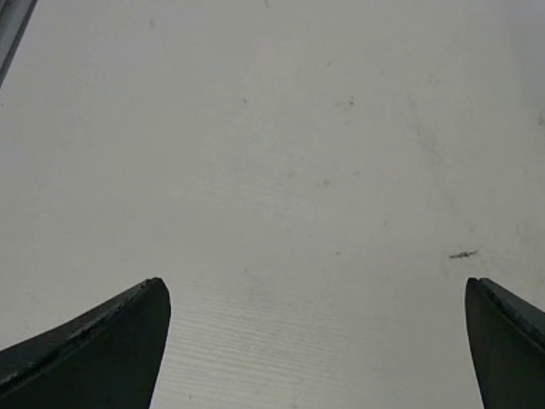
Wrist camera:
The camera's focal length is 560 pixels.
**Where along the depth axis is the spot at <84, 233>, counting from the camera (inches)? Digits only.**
17

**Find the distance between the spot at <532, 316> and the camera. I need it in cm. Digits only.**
10

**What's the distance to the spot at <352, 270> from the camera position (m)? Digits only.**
0.44

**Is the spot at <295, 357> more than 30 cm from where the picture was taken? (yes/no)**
yes

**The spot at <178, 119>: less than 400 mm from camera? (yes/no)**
no

